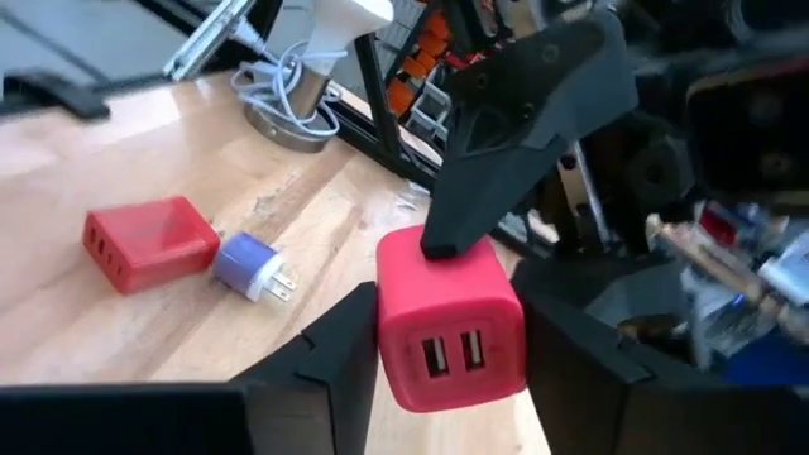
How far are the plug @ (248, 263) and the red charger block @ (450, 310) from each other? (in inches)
about 7.8 inches

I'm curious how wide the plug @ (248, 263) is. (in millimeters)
about 33 millimeters

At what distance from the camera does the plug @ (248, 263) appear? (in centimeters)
about 24.9 centimeters

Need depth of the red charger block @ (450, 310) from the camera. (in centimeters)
about 8.4 centimeters

